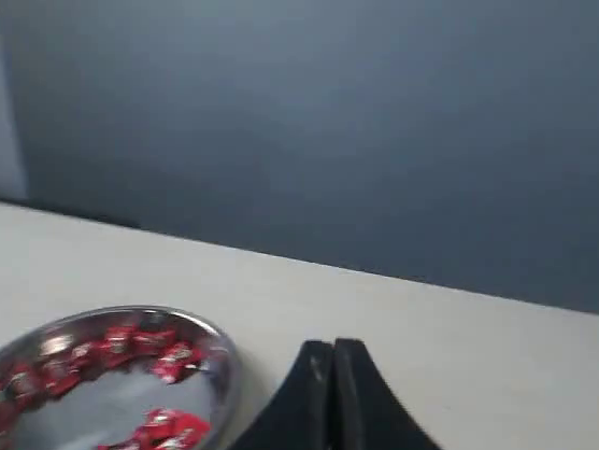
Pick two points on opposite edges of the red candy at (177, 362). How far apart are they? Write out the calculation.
Physical span ≈ 3.0 cm
Edges: (166, 352), (188, 372)
Apparent span = √((188 - 166)² + (372 - 352)²) = 30 px
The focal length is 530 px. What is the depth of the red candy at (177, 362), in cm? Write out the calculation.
Distance = focal length · physical span / apparent span = 530 · 3.0 / 30 = 53.0 cm
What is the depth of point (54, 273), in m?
0.64
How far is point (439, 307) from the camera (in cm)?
61.5
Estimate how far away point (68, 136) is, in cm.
97.1
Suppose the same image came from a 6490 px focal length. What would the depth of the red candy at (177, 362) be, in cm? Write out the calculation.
Distance = focal length · physical span / apparent span = 6490 · 3.0 / 30 = 649.0 cm
